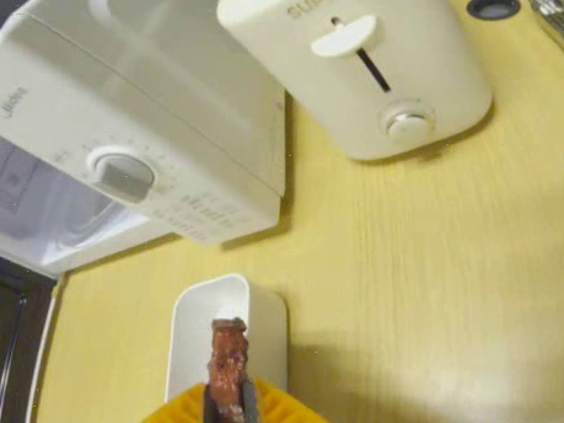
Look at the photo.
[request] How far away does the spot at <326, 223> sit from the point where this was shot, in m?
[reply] 0.288 metres.
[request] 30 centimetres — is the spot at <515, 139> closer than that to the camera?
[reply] Yes.
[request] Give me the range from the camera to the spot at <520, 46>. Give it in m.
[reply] 0.260 metres.
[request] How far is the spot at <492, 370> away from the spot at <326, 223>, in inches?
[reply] 6.5 inches.
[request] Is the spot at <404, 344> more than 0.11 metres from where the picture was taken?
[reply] Yes.
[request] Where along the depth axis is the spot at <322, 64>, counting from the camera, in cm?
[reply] 20.6 centimetres.
